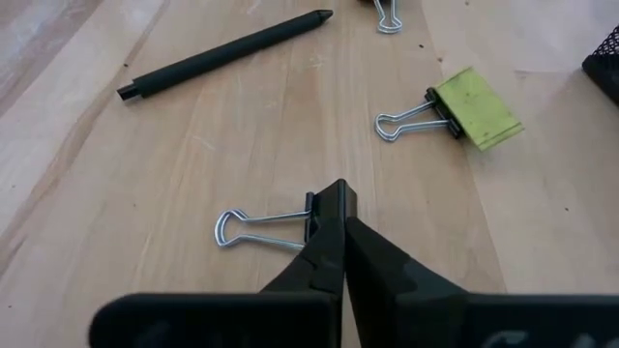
the depth at the spot at [477, 41]?
Options: 5.2 cm | 21.2 cm | 8.3 cm | 13.3 cm
Answer:
21.2 cm
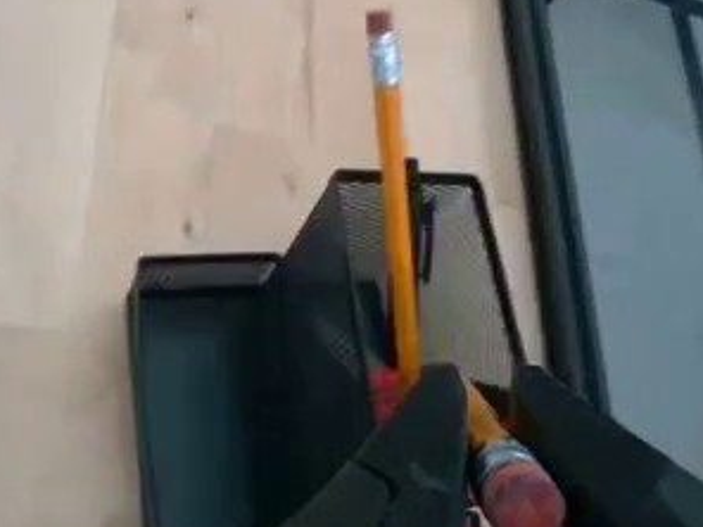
the depth at the spot at [157, 79]?
Options: 34.5 cm | 21.3 cm
Answer:
34.5 cm
